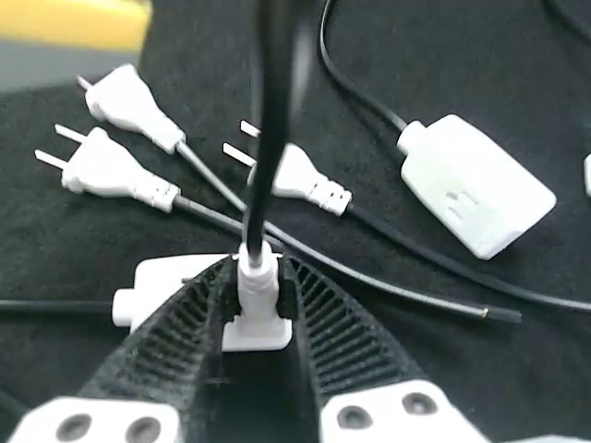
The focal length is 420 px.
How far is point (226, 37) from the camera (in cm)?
19.4
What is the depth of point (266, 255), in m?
0.111
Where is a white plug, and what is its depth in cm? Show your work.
Pixel: (102, 168)
Endpoints: (93, 193), (127, 149)
Apparent size = √((127 - 93)² + (193 - 149)²) = 56 px
Physical size ≈ 2.0 cm
Distance = focal length · physical size / apparent size = 420 · 2.0 / 56 = 15.0 cm
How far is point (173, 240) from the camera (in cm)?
15.4
